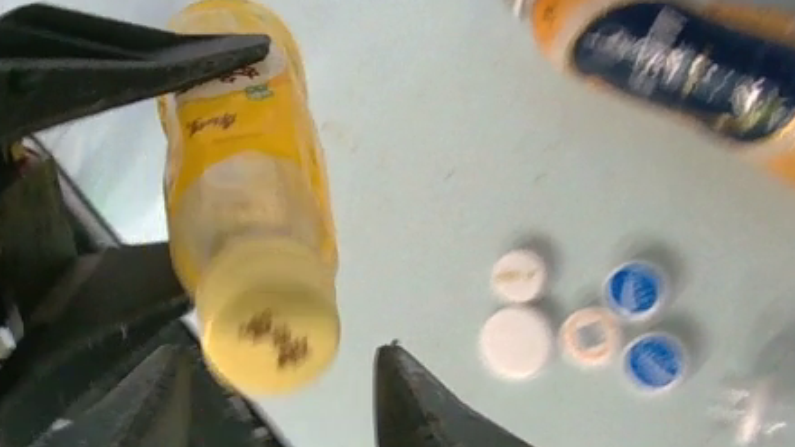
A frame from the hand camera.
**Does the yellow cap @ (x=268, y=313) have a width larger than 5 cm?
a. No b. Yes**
a

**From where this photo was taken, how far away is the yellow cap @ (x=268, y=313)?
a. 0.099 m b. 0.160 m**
b

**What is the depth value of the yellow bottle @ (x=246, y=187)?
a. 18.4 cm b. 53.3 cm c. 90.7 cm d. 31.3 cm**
a

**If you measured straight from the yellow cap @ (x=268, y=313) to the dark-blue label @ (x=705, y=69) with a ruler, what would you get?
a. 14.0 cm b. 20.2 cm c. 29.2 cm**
c

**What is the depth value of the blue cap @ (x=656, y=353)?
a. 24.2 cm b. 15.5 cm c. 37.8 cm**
c

